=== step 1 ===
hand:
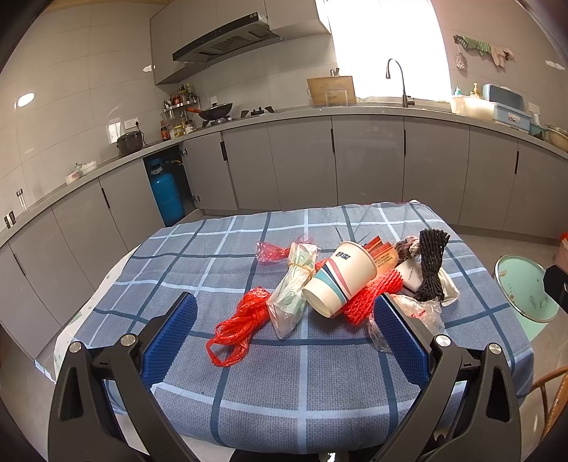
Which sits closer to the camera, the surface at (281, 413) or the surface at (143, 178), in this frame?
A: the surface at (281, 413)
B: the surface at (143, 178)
A
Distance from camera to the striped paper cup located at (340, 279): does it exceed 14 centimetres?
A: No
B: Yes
B
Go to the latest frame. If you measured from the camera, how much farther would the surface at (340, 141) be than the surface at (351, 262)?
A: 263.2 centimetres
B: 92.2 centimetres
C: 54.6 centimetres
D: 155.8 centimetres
B
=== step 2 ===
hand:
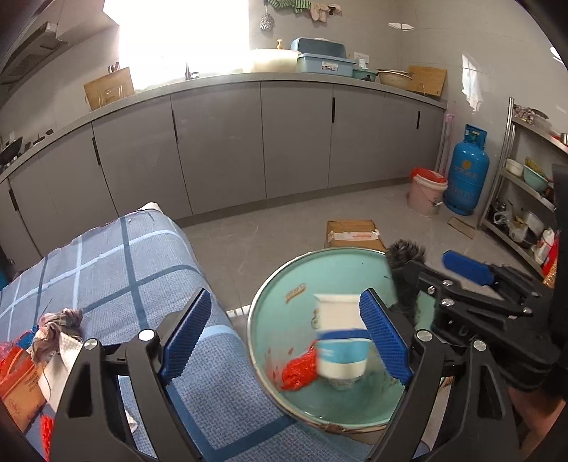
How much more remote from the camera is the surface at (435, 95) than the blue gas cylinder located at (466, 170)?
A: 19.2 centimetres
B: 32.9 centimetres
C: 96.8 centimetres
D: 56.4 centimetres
A
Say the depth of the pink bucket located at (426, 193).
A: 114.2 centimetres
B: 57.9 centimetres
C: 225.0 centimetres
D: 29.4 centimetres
A
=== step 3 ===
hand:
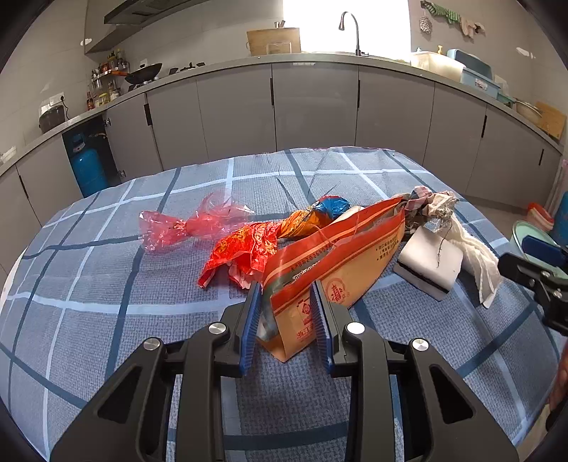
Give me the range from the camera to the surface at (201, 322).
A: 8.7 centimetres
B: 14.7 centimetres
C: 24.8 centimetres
B
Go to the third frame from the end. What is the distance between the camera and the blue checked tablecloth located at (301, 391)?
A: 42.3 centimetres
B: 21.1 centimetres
B
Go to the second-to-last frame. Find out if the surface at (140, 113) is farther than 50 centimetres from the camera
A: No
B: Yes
B
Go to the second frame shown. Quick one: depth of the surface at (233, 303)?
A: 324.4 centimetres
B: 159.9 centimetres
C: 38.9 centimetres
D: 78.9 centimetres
D
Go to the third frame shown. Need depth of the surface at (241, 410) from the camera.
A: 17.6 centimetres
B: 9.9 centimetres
B
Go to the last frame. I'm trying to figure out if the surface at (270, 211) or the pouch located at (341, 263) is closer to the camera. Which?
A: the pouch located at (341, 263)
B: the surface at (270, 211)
A
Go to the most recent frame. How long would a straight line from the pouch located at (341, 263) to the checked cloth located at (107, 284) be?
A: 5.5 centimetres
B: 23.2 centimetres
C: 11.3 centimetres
B
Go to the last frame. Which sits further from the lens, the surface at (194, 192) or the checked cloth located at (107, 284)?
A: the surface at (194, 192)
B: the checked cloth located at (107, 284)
A
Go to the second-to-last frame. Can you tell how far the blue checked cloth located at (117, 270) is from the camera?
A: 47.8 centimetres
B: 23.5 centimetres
B
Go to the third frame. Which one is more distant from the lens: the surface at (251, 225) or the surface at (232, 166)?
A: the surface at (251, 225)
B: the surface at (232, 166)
B
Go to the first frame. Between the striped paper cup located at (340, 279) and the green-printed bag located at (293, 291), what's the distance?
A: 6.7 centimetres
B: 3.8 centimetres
A
